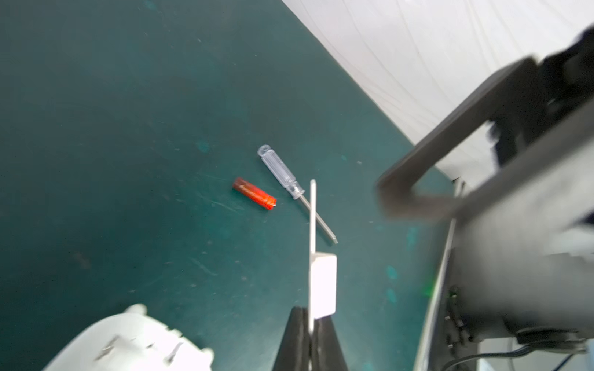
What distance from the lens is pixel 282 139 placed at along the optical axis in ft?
1.12

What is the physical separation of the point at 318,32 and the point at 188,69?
33.3cm

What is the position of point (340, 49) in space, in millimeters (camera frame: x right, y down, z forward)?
(97, -278, 532)

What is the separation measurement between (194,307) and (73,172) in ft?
0.47

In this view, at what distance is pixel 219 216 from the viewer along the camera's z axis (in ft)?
0.83

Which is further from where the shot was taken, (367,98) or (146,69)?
(367,98)

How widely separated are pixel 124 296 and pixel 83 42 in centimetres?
25.0

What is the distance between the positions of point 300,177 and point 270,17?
1.086 feet

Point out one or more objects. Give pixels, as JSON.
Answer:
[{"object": "clear-handled screwdriver", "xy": [282, 171]}]

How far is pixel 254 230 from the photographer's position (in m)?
0.26

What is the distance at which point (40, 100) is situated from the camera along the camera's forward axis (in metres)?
0.23

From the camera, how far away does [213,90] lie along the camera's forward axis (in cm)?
32.5

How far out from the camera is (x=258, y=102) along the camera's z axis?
354mm

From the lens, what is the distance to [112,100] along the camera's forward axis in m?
0.26

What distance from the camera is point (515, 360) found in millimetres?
350

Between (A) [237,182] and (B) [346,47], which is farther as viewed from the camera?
(B) [346,47]

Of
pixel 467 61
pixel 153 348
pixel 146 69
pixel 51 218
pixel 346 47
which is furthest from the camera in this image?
pixel 346 47

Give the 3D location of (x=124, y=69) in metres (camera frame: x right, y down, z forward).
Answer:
(-0.187, -0.118, 0.279)
